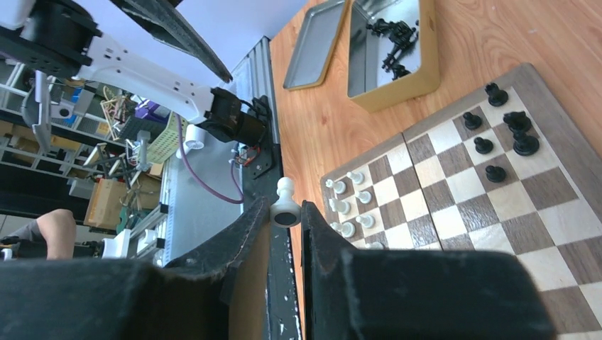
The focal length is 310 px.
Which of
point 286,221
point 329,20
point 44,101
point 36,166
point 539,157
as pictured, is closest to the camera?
point 286,221

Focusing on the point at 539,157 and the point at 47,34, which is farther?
the point at 47,34

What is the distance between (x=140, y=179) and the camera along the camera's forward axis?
3.010 meters

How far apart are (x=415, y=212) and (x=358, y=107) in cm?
21.3

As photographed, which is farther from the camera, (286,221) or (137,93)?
(137,93)

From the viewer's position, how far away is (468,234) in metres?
0.296

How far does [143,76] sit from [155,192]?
2868 mm

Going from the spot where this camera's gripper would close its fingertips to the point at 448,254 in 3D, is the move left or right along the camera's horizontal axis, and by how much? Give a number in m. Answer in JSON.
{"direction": "right", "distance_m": 0.023}

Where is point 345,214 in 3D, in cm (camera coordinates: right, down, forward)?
(6.4, 6.3, 41.3)

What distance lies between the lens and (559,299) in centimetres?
23.6

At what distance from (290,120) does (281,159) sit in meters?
0.082

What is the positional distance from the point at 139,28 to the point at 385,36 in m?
0.601

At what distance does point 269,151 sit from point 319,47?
0.232 meters

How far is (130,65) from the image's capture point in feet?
1.503

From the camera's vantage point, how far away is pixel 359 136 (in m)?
0.469

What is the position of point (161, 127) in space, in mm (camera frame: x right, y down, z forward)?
(-457, -136, 1017)

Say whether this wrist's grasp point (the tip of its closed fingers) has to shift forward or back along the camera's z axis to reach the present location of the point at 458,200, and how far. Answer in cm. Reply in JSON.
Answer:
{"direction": "forward", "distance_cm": 16.2}

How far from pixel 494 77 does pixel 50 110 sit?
36.28 inches

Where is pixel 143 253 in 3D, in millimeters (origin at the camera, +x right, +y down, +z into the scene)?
(-483, 266, 948)

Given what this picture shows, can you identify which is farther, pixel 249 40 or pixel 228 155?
pixel 249 40

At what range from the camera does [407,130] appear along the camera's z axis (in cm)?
38.0

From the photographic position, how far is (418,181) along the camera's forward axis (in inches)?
13.75

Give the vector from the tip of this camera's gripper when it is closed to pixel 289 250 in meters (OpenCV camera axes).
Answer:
(-0.008, 0.119, 0.358)

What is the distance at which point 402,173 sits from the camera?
14.45 inches

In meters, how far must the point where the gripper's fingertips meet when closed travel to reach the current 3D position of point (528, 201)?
0.243

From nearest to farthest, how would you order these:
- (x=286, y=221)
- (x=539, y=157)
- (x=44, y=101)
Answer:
(x=286, y=221), (x=539, y=157), (x=44, y=101)

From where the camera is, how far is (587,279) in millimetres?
229
